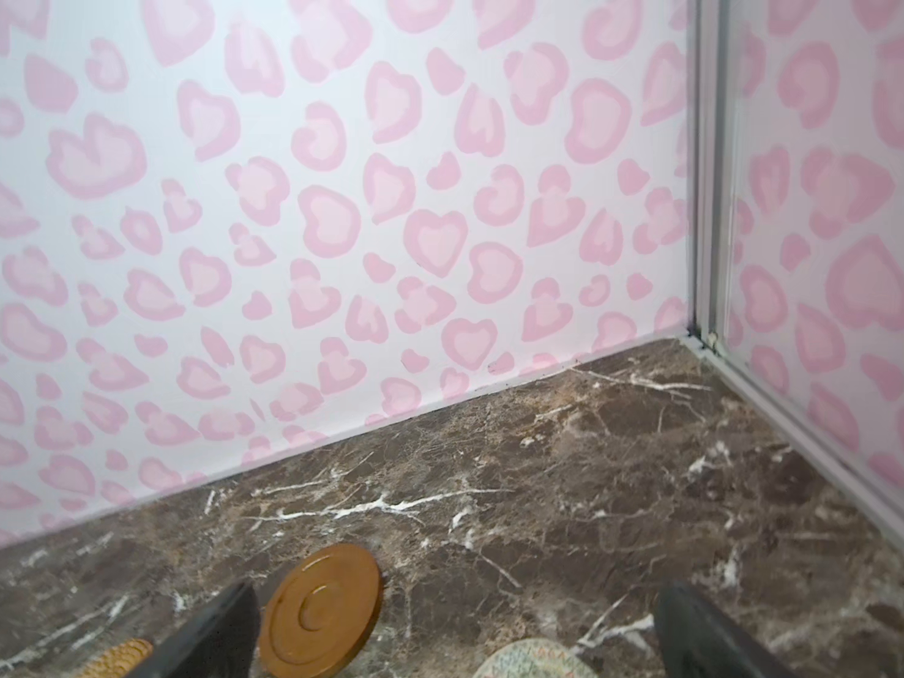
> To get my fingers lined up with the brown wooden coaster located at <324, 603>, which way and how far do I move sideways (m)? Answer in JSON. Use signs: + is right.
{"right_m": -0.111}
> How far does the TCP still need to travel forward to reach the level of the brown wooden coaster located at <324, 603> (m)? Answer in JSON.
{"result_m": 0.178}
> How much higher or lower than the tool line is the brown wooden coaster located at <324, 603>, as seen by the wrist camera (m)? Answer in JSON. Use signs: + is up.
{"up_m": -0.252}
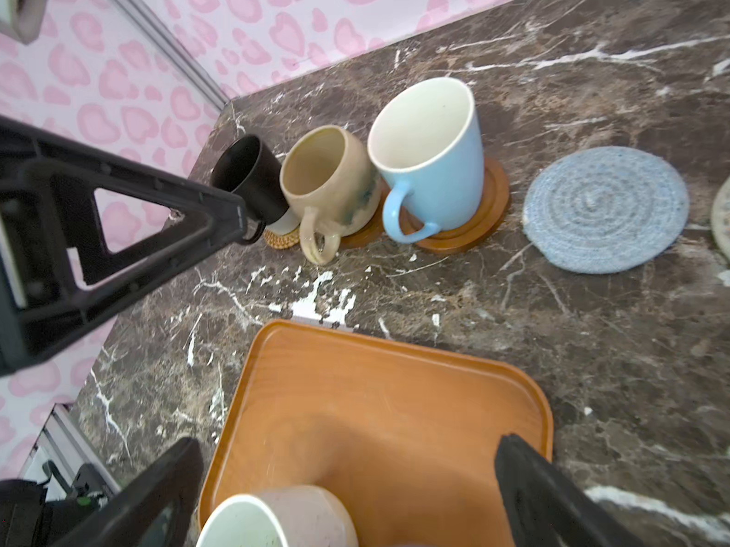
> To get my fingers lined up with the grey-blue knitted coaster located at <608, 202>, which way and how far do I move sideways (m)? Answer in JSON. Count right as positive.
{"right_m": 0.211}
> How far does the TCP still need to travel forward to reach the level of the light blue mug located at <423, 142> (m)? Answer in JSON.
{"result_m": 0.246}
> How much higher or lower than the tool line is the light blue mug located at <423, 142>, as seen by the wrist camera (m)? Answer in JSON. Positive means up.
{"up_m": 0.061}
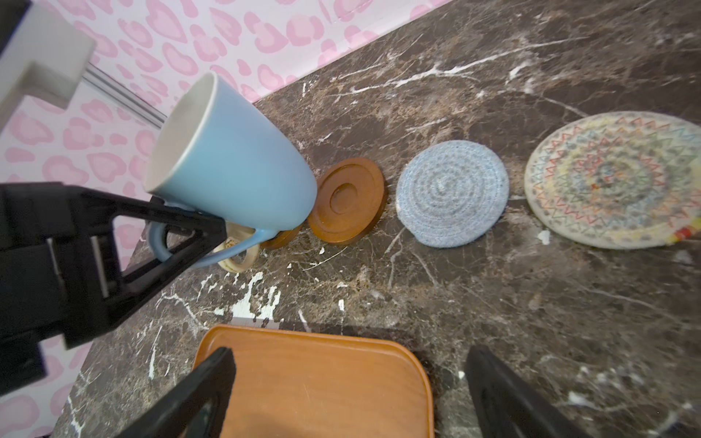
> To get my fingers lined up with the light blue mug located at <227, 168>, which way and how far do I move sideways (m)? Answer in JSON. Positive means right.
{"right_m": -0.070}
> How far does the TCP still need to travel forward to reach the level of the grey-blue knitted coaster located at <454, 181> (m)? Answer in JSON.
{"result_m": 0.168}
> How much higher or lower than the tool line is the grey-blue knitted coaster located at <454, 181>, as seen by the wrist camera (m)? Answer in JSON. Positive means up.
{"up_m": 0.009}
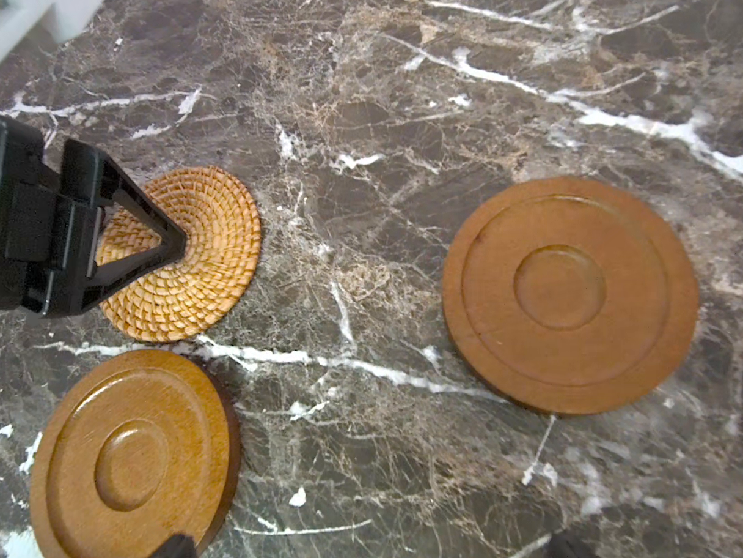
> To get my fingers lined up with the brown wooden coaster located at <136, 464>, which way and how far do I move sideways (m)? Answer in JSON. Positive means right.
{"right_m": -0.116}
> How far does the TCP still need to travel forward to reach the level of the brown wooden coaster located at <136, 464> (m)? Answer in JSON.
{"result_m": 0.098}
